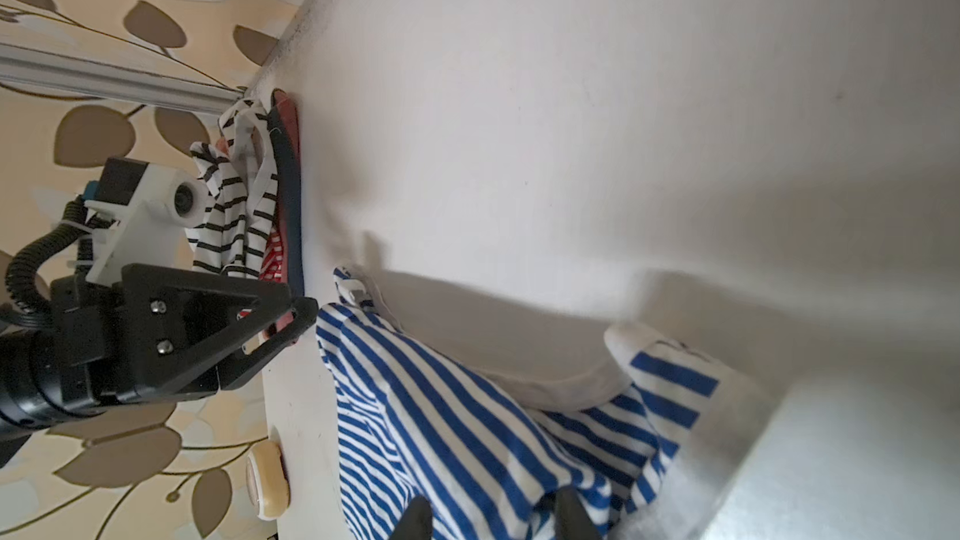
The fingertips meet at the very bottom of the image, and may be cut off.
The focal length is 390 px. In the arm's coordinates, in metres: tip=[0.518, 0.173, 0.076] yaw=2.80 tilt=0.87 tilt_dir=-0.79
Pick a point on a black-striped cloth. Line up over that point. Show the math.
Black-striped cloth: pixel (227, 241)
Spot straight below the gripper: (561, 474)
Error right in the picture ≈ -0.373 m
Error up in the picture ≈ 0.068 m
Picture right, in the arm's axes = (cos(yaw), sin(yaw)) = (cos(2.80), sin(2.80)) = (-0.942, 0.335)
Picture up, in the arm's axes = (-sin(yaw), cos(yaw)) = (-0.335, -0.942)
Move = error right · picture right + error up · picture up = -0.373 · (-0.942, 0.335) + 0.068 · (-0.335, -0.942) = (0.329, -0.189) m
Target = tip + move = (0.518, 0.173) + (0.329, -0.189) = (0.847, -0.016) m
Length of the move = √(0.329² + (-0.189)²) = 0.379 m
Lined up before moving (within 0.02 m)? 0.379 ≥ 0.02, so no
